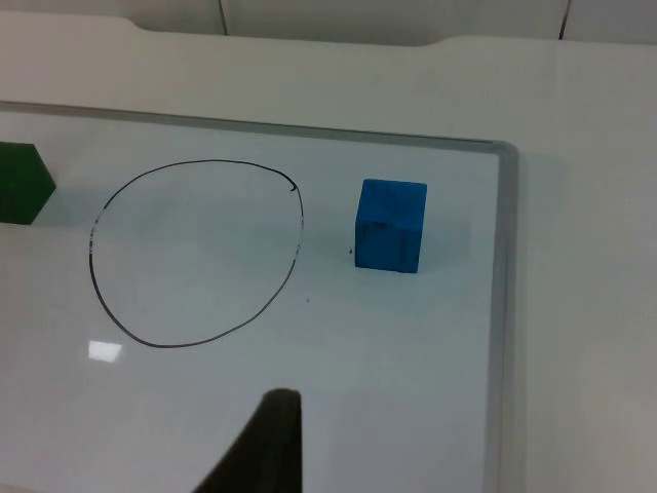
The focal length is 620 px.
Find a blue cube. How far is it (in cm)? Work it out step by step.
Pixel: (390, 225)
Edges: (384, 270), (394, 181)
Span in the image = √((394 - 384)² + (270 - 181)²) = 90 px
Physical span ≈ 6.8 cm
Distance = focal length × physical span / span in the image = 620 × 6.8 / 90 = 46.8 cm
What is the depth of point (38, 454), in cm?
40.0
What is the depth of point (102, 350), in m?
0.449
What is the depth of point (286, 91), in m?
0.657
